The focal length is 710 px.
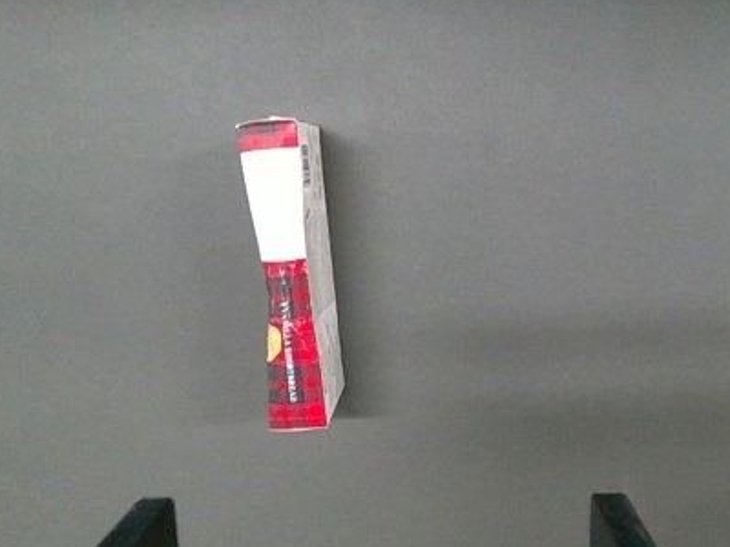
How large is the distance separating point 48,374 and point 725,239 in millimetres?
530

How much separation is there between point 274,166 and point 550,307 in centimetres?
23.3

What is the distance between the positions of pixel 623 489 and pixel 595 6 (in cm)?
38.7

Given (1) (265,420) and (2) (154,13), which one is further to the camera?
(1) (265,420)

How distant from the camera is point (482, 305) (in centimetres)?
53.5

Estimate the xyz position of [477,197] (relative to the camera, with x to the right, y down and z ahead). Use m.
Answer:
(0.084, -0.056, 0.520)

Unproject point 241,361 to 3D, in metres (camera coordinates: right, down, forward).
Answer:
(-0.094, 0.069, 0.560)

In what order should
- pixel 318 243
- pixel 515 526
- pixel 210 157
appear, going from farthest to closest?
pixel 515 526 > pixel 210 157 > pixel 318 243

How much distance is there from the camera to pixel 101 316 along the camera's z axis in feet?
1.84

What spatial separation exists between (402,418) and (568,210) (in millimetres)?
206

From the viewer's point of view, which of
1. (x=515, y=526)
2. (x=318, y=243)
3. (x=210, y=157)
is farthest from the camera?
(x=515, y=526)

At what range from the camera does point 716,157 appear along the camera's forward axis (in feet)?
1.63

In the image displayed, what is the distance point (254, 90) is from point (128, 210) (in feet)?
0.43

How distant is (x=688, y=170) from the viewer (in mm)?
501

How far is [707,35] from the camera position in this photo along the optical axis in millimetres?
483

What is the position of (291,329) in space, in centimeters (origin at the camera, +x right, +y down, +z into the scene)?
(-5.0, 3.8, 49.1)

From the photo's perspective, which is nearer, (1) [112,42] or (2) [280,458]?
(1) [112,42]

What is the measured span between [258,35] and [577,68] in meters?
0.23

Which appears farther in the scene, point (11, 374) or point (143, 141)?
point (11, 374)

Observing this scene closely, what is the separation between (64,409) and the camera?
1.898ft

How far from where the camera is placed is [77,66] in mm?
527

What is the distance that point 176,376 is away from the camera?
1.857 feet

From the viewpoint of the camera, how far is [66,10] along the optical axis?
52.0 cm
